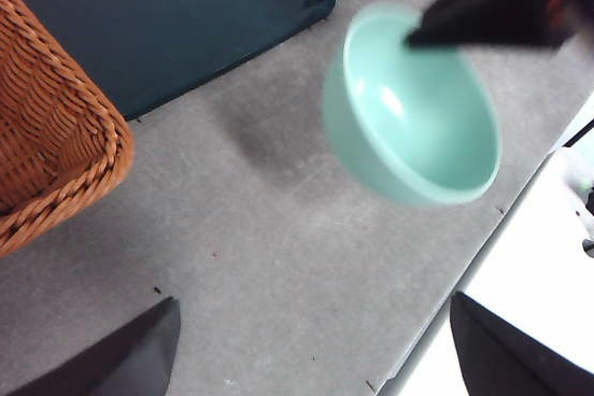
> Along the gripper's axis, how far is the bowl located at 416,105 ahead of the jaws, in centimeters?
24.7
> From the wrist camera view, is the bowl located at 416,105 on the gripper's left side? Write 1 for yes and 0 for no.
0
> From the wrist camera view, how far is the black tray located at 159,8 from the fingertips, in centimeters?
34.3
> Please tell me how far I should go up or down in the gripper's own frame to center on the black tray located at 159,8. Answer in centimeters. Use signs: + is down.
-7.1
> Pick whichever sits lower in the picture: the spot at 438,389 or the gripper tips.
the spot at 438,389
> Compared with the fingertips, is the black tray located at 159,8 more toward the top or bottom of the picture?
top
